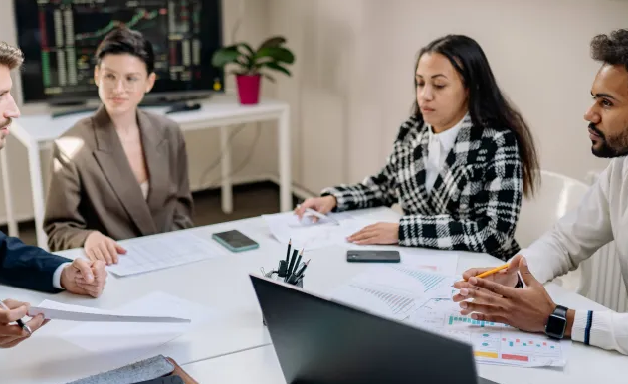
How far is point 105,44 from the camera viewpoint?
2555 millimetres

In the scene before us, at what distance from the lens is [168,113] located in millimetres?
3952

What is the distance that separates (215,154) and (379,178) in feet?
8.17

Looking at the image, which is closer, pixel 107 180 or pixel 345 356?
pixel 345 356

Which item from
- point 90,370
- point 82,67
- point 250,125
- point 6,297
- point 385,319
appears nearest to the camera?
point 385,319

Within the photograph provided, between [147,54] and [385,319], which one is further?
[147,54]

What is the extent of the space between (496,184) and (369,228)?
0.35 metres

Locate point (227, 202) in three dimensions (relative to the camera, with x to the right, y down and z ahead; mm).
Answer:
(-495, 60, 4713)

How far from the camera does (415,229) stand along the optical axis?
2.17 m

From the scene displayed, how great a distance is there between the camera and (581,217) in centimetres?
207

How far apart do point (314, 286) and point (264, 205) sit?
2895mm

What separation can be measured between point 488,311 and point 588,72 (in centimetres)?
150

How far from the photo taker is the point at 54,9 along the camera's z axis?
389 cm

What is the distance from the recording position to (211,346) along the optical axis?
163 cm

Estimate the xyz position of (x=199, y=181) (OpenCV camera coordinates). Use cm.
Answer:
(-68, -6, 491)

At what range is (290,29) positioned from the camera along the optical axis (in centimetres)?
468

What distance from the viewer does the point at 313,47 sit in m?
4.51

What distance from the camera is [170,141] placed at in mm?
2647

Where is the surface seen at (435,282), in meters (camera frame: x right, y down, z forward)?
(0.28, 0.21, 1.92)

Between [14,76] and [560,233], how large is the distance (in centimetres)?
297

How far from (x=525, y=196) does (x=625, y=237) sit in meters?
0.52

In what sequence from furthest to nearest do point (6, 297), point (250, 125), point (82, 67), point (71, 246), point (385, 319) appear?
point (250, 125) > point (82, 67) > point (71, 246) > point (6, 297) > point (385, 319)

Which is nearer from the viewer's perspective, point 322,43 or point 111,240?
point 111,240
